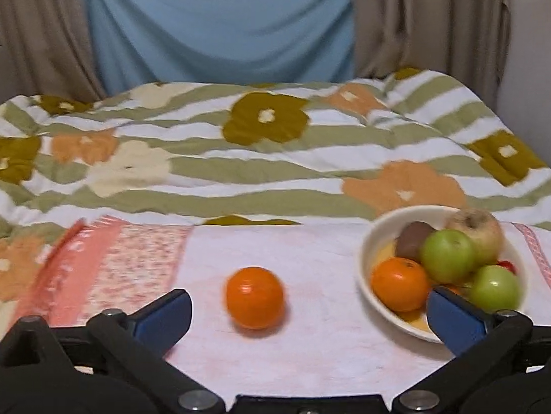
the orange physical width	6.0cm
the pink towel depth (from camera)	34.3cm
